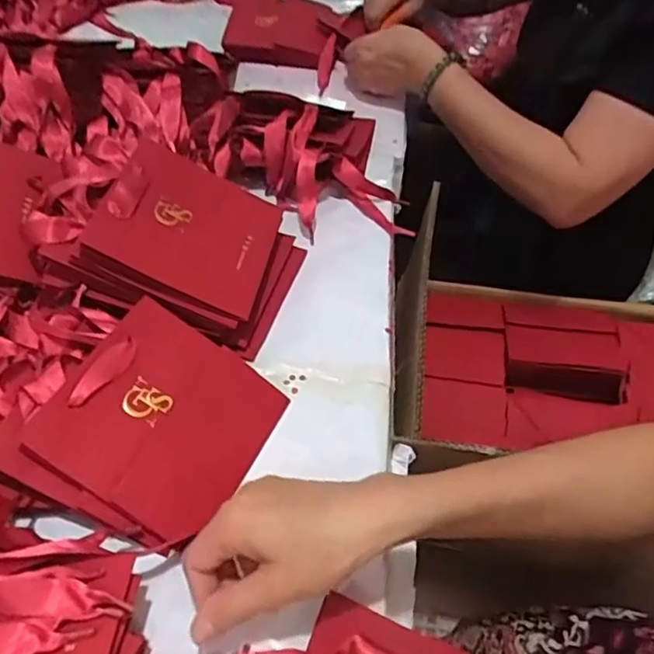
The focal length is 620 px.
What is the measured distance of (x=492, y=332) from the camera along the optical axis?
81.0cm

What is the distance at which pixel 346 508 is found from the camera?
1.144 feet

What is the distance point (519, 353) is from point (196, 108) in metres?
0.476

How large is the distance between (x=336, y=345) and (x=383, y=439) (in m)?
0.093

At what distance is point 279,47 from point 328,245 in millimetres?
372

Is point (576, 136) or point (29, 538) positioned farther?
point (576, 136)

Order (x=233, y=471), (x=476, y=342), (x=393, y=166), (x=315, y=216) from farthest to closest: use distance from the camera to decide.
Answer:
(x=476, y=342), (x=393, y=166), (x=315, y=216), (x=233, y=471)

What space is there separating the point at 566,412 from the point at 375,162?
0.367 metres

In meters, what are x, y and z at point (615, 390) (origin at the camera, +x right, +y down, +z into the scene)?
(0.354, 0.078, 0.762)

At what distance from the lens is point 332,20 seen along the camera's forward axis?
874 mm

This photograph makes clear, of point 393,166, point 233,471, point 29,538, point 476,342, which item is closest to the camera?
point 29,538

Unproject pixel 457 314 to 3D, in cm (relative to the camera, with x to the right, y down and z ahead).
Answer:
(17.4, -1.6, 83.4)

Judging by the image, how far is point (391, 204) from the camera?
2.110ft

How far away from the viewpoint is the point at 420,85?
74.7 cm

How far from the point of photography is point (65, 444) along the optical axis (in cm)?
40.9

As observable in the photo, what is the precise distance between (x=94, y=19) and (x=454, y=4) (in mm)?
541

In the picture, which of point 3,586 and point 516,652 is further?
point 516,652

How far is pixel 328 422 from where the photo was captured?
0.494 m

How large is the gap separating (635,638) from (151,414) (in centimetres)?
37.4

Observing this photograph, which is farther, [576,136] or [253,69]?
[253,69]

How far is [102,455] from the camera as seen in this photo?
0.417 meters

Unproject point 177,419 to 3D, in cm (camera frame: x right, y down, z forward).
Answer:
(-10.8, 6.7, 45.1)

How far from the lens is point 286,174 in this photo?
0.631 metres
